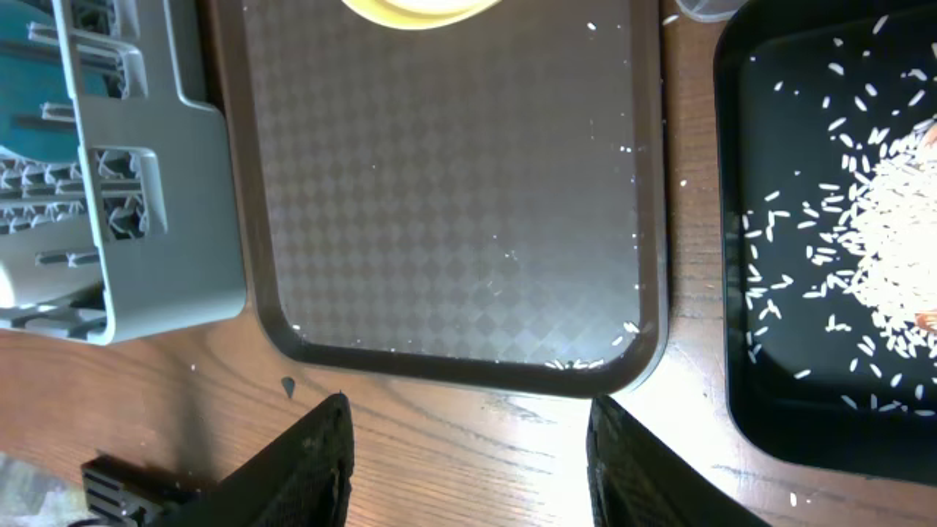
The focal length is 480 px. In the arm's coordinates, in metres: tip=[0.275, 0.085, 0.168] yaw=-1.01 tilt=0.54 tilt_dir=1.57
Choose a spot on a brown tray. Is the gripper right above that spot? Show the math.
Brown tray: pixel (450, 148)
Where the gripper would land: (618, 283)
Error right in the image ≈ -0.101 m
Error up in the image ≈ 0.073 m
Image right, in the arm's axes = (cos(yaw), sin(yaw)) = (cos(-1.01), sin(-1.01)) = (0.532, -0.847)
Image up, in the arm's axes = (-sin(yaw), cos(yaw)) = (0.847, 0.532)
Move = error right × image right + error up × image up = -0.101 × (0.532, -0.847) + 0.073 × (0.847, 0.532) = (0.008, 0.124) m
New position = tip + move = (0.275, 0.085) + (0.008, 0.124) = (0.283, 0.209) m
Distance to move = √(0.008² + 0.124²) = 0.124 m
Lined up (within 0.02 m)? 0.124 ≥ 0.02, so no
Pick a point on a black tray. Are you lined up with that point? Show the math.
Black tray: pixel (792, 415)
Where the gripper would land: (618, 283)
Error right in the image ≈ 0.082 m
Error up in the image ≈ -0.054 m
Image right, in the arm's axes = (cos(yaw), sin(yaw)) = (cos(-1.01), sin(-1.01)) = (0.532, -0.847)
Image up, in the arm's axes = (-sin(yaw), cos(yaw)) = (0.847, 0.532)
Move = error right × image right + error up × image up = 0.082 × (0.532, -0.847) + (-0.054) × (0.847, 0.532) = (-0.002, -0.098) m
New position = tip + move = (0.275, 0.085) + (-0.002, -0.098) = (0.273, -0.013) m
Distance to move = √((-0.002)² + (-0.098)²) = 0.098 m
Lined up (within 0.02 m)? 0.098 ≥ 0.02, so no
